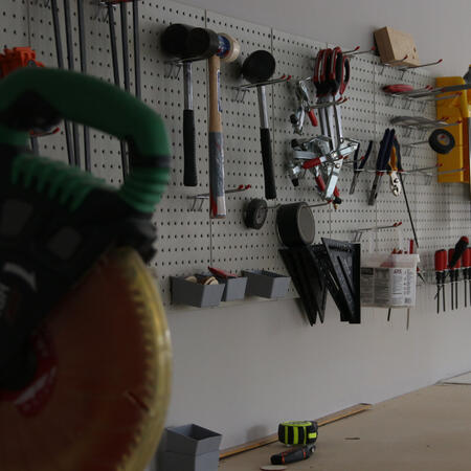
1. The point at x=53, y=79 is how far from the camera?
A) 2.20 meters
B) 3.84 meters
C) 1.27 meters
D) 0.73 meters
C
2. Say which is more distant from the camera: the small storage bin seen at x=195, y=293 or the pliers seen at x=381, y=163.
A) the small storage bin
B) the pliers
B
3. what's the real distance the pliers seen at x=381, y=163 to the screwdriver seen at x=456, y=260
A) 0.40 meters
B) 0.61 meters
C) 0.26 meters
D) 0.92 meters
A
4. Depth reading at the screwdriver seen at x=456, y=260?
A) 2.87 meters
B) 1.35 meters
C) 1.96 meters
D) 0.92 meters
A
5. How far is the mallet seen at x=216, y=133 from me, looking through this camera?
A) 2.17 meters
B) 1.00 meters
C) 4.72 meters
A
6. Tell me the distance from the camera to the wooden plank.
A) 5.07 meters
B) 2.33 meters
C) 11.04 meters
B
